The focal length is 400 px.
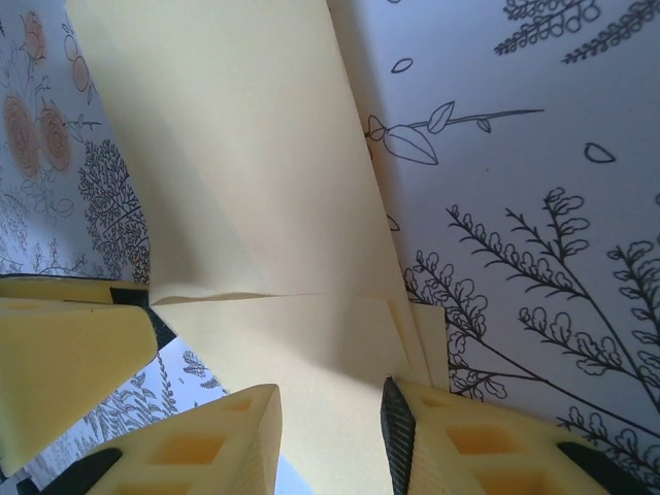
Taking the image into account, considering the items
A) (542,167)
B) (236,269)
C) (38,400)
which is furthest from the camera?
(236,269)

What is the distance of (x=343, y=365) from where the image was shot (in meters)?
0.100

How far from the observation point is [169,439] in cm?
6.8

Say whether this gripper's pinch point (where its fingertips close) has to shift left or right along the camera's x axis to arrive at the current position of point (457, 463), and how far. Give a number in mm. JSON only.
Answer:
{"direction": "right", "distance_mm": 17}

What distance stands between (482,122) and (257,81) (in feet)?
0.177

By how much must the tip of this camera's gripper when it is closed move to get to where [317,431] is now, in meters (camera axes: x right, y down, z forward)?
(-0.006, 0.016, 0.018)

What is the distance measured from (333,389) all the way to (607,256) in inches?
2.72

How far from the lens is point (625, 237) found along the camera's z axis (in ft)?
0.196

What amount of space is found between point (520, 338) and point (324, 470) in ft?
0.236

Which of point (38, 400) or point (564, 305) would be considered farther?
point (38, 400)

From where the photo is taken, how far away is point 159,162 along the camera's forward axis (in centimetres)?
12.7

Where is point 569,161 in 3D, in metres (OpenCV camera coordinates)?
(0.037, -0.013, 0.062)

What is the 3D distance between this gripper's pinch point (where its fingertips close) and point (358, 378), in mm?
7

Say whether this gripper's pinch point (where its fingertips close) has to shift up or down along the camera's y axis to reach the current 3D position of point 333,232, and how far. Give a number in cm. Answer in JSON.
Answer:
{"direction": "up", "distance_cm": 3.9}

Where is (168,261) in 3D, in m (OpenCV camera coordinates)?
(-0.056, 0.005, 0.138)

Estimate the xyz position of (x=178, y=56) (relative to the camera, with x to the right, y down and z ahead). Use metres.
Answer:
(-0.042, -0.052, 0.109)

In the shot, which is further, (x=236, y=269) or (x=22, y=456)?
(x=236, y=269)

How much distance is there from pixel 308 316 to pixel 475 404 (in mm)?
44

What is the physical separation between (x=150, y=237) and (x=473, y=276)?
4.45 inches

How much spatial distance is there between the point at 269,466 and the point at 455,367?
0.138 feet

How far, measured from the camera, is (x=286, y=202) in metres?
0.098

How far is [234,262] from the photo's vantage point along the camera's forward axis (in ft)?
0.379

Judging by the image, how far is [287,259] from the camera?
10.3 centimetres

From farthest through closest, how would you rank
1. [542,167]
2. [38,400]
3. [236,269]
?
[236,269], [38,400], [542,167]

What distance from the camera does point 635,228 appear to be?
59 millimetres

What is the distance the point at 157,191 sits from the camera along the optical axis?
13.2cm

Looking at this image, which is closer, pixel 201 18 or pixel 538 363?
pixel 538 363
